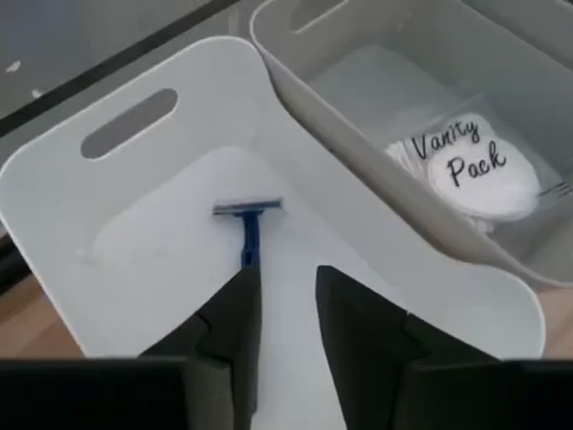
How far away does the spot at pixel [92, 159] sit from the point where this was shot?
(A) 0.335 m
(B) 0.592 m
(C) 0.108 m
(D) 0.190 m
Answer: D
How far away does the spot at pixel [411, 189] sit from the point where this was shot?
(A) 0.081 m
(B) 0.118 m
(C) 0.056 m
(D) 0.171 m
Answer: D
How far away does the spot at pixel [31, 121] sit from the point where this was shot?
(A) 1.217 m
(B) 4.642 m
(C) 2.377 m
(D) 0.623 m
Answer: A
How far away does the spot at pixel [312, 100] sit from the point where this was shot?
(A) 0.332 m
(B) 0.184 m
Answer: B
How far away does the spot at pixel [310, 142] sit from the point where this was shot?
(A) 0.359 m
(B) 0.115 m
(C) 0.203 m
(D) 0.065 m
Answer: C
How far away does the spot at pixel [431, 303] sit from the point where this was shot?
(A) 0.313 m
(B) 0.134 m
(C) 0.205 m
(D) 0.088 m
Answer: C
